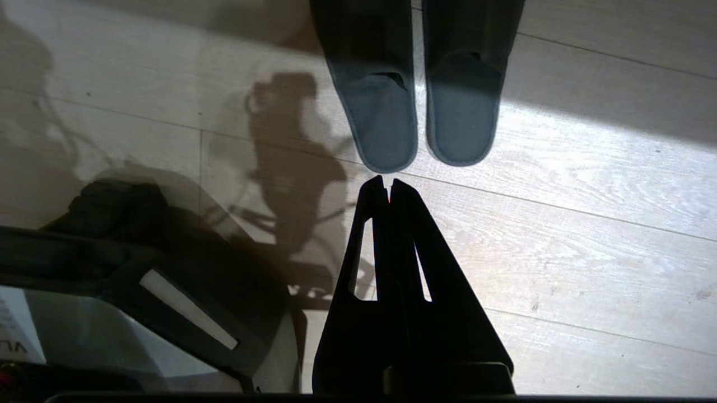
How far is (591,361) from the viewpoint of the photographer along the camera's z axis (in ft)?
2.063

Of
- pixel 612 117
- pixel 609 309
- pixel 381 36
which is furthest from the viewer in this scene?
pixel 609 309

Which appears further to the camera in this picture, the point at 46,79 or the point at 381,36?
the point at 46,79

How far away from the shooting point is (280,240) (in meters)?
0.548

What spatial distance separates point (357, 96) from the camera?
435 mm

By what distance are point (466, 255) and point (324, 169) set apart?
247 mm

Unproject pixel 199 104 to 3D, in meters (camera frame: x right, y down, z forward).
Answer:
(-0.210, -0.127, 0.464)

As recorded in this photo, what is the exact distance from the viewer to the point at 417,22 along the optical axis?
411 millimetres

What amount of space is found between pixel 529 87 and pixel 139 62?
1.569ft

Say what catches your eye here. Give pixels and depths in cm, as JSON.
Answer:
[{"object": "pale floor", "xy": [587, 235], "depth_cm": 51.6}, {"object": "slippers", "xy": [389, 123], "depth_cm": 44.7}]

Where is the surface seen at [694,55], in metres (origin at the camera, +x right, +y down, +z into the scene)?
(0.376, -0.167, 0.408)

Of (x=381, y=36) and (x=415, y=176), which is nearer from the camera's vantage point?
(x=381, y=36)

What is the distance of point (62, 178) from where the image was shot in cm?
51.8

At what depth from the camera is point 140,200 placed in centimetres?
46.0

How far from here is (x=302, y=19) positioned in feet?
1.368

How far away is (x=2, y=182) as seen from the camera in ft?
1.726

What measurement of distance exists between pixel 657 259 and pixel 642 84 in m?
0.267

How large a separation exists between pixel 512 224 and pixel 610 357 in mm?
337
